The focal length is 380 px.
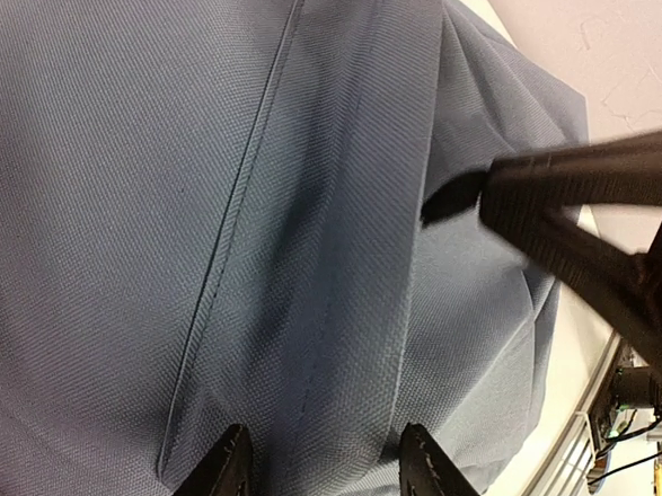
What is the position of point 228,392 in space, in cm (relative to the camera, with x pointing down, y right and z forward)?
(4.4, -3.1, 10.8)

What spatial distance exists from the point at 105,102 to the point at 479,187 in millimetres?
114

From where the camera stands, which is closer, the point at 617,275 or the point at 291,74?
the point at 617,275

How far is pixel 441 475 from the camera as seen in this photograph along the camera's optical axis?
0.068m

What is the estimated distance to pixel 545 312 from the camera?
0.188 metres

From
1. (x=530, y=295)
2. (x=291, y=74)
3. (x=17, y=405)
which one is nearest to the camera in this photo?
(x=17, y=405)

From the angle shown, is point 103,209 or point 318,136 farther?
point 318,136

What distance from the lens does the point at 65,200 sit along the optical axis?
94 mm

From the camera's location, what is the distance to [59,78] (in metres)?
0.093

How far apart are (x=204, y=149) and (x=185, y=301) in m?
0.047

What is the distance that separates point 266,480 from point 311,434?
0.022 m

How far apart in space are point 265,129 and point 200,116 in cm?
2.1

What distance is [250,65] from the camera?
118mm

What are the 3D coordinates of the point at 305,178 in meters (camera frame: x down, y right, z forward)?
(-0.022, -0.008, 0.119)

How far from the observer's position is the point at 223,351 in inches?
4.37

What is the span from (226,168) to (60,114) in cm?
5.7

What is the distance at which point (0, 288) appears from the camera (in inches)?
3.29

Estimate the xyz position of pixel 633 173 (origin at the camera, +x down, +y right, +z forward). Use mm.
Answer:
(-17, 69, 67)

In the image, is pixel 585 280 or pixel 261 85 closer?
pixel 585 280

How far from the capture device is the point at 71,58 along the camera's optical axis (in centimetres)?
9.5

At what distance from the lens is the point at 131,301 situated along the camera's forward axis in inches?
4.00

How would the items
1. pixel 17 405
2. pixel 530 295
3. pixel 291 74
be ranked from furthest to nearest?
pixel 530 295, pixel 291 74, pixel 17 405
